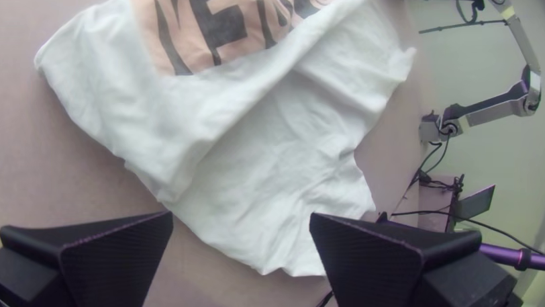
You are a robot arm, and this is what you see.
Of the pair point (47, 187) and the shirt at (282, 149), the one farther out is the shirt at (282, 149).
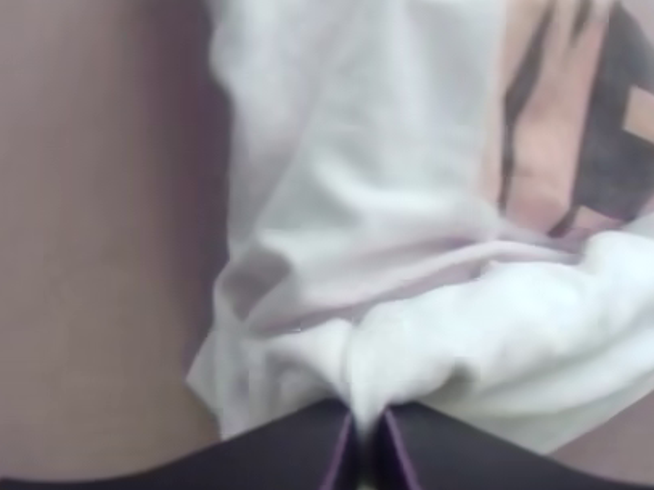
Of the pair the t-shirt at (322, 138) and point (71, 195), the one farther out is point (71, 195).
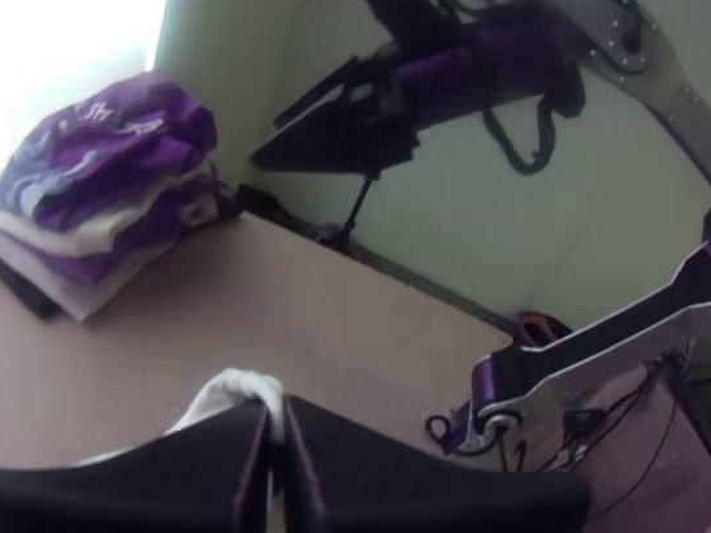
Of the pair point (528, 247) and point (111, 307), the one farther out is point (528, 247).
